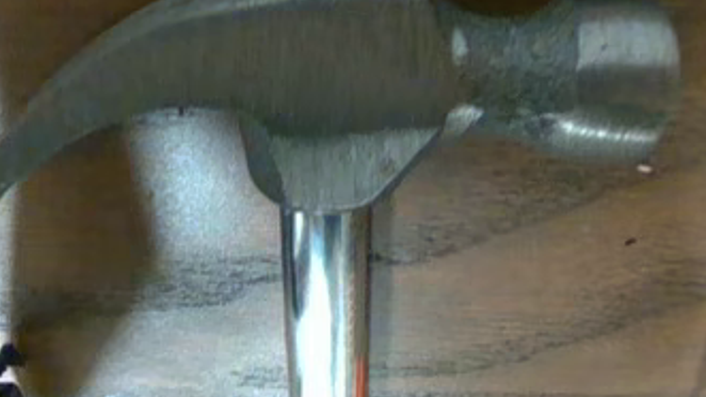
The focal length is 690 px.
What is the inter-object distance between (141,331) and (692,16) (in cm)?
7.8

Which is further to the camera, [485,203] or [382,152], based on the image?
[485,203]

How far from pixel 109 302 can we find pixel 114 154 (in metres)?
0.022

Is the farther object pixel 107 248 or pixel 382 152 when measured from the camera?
pixel 107 248

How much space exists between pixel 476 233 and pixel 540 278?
0.038 feet

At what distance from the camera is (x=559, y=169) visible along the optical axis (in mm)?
82

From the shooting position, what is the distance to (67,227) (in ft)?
0.280

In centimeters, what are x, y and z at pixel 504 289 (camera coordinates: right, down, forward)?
(2.0, 1.2, 9.1)

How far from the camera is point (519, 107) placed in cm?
6.2

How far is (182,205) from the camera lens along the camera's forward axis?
8.4cm

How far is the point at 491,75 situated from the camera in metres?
0.061

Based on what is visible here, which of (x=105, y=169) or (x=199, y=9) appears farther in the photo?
(x=105, y=169)

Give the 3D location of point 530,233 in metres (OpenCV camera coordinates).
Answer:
(0.022, 0.004, 0.086)

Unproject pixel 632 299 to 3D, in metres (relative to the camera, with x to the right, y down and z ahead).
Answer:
(0.037, 0.014, 0.092)

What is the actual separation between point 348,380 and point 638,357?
0.136 ft

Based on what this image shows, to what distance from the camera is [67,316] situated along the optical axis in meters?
0.093

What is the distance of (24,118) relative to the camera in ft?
0.235

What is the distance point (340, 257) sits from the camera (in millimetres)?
79

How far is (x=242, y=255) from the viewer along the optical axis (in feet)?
0.288
